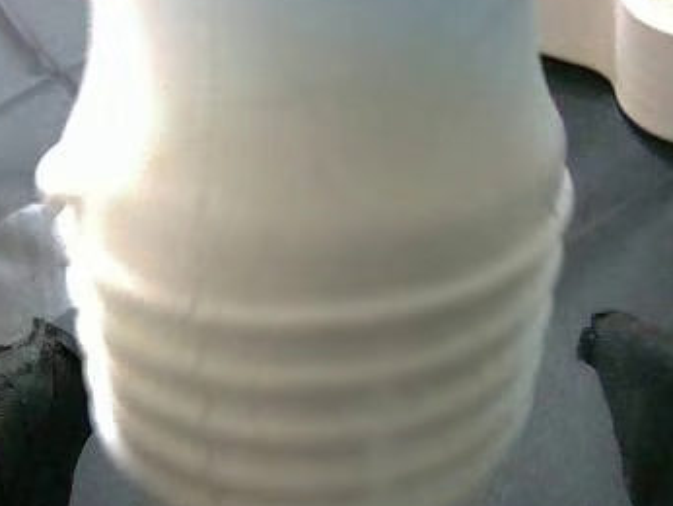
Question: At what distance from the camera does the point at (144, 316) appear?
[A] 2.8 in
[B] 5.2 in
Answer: A

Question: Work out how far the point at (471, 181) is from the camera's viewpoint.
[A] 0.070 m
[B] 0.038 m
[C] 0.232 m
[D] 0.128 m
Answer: A

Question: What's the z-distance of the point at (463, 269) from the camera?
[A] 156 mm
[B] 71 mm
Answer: B

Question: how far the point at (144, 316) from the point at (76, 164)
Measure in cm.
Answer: 1.6 cm

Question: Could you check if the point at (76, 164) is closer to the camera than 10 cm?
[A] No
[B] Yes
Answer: B

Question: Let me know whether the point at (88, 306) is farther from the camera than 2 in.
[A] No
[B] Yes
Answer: B

